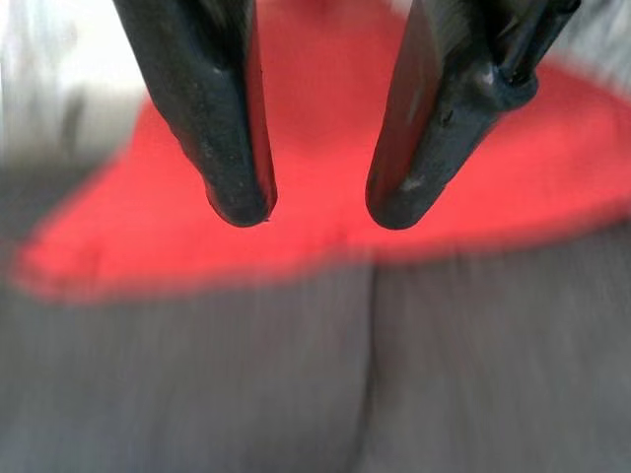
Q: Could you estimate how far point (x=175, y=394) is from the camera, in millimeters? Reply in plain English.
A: In camera coordinates, point (x=175, y=394) has a depth of 331 mm.
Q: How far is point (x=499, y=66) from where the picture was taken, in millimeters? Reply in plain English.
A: Relative to the camera, point (x=499, y=66) sits at a depth of 55 mm.
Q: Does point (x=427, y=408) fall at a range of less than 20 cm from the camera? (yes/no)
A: No
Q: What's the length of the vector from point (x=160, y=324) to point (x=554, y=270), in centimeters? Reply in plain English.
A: A string stretched from point (x=160, y=324) to point (x=554, y=270) would measure 29.1 cm.
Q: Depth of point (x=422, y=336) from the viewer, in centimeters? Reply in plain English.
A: Point (x=422, y=336) sits 30.5 cm from the camera.
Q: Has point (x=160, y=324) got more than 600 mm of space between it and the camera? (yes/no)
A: No
